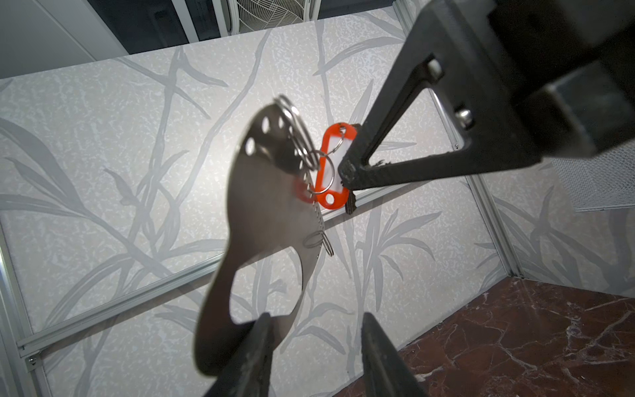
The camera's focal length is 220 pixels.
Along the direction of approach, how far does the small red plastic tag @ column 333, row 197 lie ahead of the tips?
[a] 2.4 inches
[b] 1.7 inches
[a]
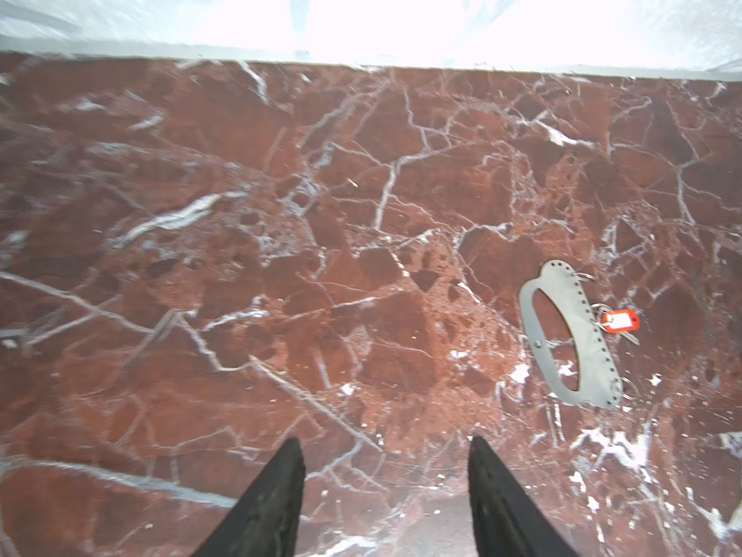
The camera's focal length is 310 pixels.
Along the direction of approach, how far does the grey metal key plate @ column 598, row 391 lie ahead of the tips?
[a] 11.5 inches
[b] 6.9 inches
[b]
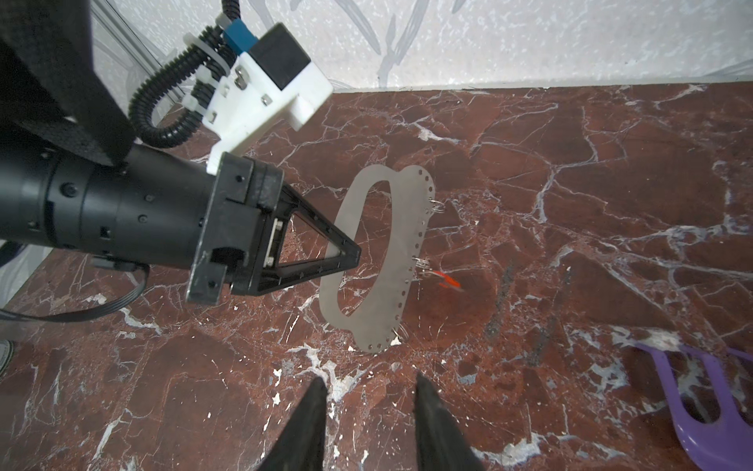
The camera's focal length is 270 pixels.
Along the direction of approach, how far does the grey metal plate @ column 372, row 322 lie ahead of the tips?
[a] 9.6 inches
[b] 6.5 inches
[b]
